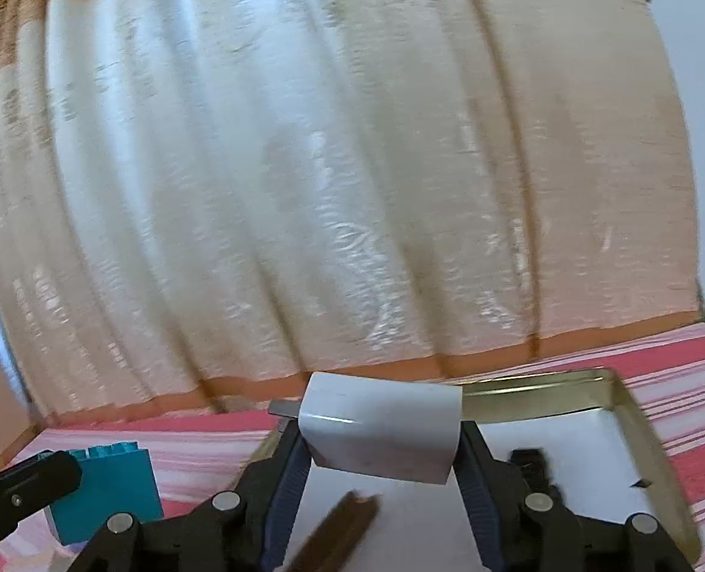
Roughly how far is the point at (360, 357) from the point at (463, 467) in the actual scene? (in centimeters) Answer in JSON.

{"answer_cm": 32.4}

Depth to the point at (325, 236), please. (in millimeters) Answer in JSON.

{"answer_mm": 371}

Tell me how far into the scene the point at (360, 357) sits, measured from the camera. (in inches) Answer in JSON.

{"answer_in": 16.3}

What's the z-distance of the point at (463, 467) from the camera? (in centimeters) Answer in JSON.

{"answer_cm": 9.1}

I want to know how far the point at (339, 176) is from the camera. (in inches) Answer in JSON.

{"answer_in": 13.6}

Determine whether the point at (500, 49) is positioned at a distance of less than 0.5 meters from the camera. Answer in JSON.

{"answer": true}

